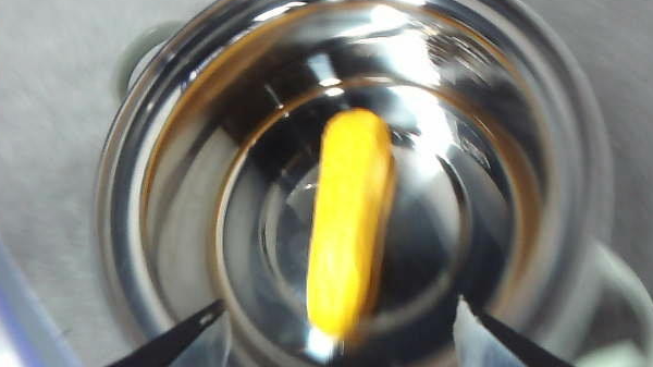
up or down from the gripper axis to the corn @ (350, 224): down
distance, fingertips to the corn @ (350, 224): 13.2 cm
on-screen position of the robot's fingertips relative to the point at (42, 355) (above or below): above
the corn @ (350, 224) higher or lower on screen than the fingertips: higher
